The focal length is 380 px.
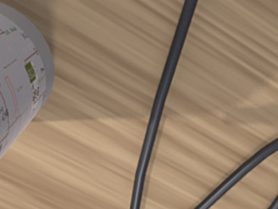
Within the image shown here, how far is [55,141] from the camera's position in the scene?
0.23 m

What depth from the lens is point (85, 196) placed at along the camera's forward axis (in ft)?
0.79

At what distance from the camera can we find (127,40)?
19.8 centimetres

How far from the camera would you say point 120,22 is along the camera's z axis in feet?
0.64

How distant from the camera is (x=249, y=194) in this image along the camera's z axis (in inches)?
9.06

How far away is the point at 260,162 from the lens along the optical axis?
0.21 metres

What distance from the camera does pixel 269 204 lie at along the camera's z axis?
0.23m

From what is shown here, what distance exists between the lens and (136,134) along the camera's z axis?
220mm

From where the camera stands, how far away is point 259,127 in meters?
0.21
